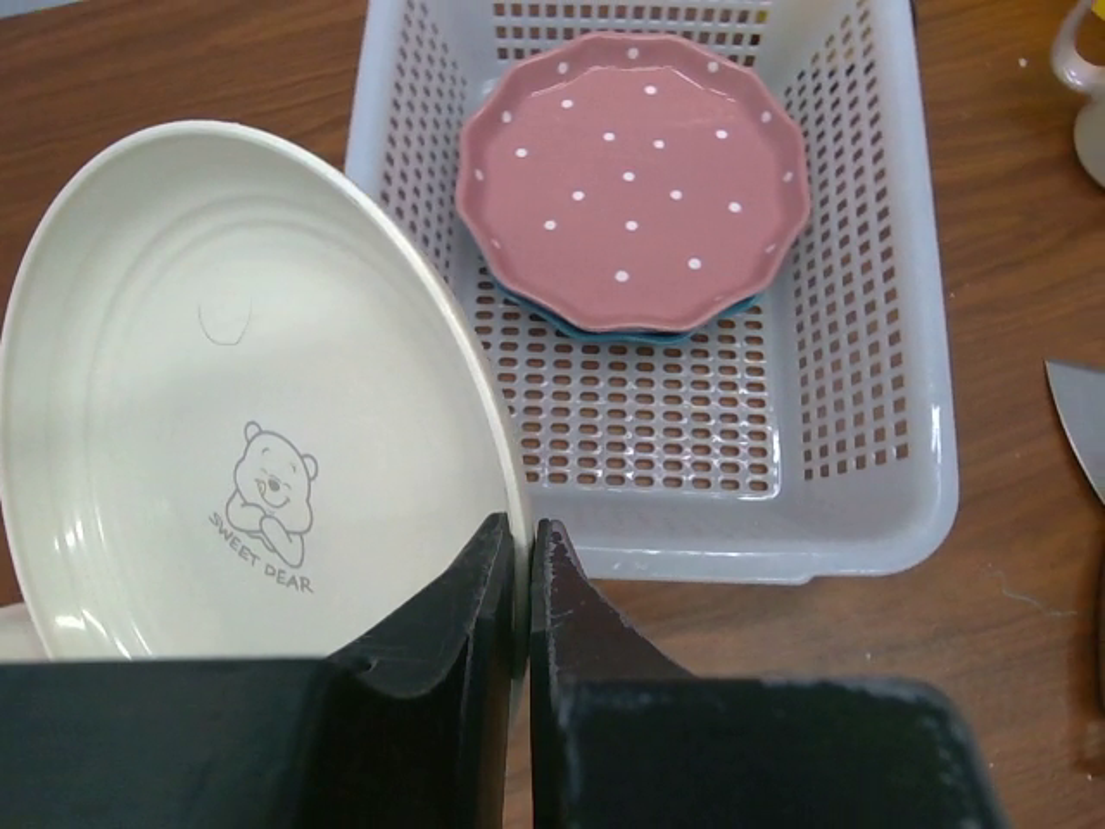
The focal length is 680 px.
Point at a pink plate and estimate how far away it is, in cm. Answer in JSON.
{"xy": [634, 182], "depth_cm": 38.3}
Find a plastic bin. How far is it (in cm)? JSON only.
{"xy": [777, 448], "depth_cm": 37.5}
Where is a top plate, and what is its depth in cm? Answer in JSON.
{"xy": [254, 439], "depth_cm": 18.6}
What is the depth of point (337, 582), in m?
0.180
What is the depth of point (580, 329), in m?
0.362
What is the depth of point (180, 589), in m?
0.202
